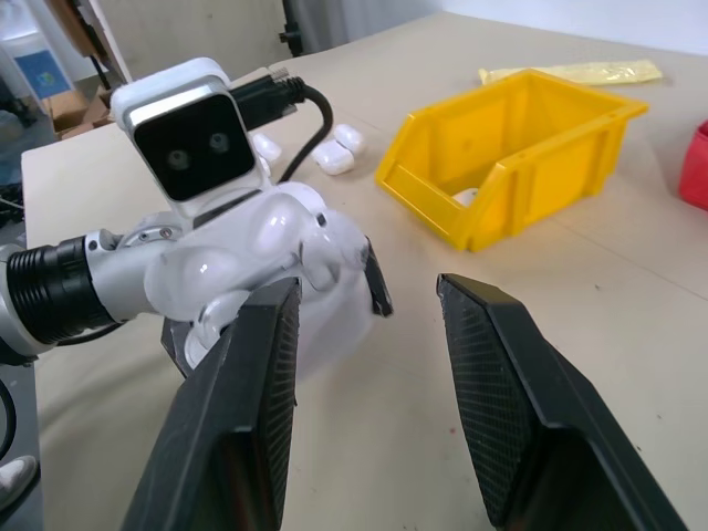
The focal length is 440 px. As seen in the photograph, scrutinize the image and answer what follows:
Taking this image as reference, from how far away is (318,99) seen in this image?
0.21 metres

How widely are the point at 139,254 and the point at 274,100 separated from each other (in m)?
0.12

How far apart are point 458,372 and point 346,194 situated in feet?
1.15

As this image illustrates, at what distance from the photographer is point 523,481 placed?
0.201 feet

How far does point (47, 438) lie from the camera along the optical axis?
268 mm

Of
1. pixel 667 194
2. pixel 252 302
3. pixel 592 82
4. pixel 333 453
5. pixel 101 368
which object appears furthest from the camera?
pixel 592 82

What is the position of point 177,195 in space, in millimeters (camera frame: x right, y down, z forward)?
(-70, -28, 177)

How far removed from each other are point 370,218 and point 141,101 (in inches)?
9.86

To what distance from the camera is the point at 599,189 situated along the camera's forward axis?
0.36 meters

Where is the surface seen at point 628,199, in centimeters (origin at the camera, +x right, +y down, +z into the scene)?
(23.7, -5.5, 36.6)

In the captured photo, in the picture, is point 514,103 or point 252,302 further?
point 514,103

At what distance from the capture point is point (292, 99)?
0.639 feet

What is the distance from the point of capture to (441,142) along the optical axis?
1.292ft

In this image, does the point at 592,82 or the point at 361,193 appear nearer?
the point at 361,193

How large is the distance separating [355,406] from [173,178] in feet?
0.53

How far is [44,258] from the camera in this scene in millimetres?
242

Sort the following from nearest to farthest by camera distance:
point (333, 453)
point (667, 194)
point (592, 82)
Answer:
point (333, 453), point (667, 194), point (592, 82)

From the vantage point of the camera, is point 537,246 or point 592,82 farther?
point 592,82

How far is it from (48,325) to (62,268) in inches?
1.32

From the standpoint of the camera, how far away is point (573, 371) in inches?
2.50

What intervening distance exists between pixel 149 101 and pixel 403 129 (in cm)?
25.0

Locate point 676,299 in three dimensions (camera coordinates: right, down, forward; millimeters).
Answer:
(216, 23, 285)

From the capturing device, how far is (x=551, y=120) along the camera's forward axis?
40.4 centimetres
